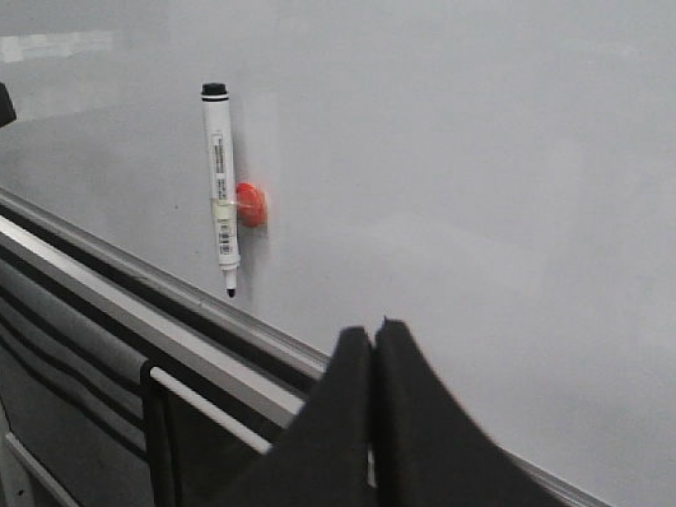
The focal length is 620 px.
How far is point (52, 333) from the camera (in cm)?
66.6
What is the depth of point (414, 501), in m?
0.063
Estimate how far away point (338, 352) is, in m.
0.100
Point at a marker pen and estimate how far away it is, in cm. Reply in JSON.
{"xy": [214, 93], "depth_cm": 35.6}
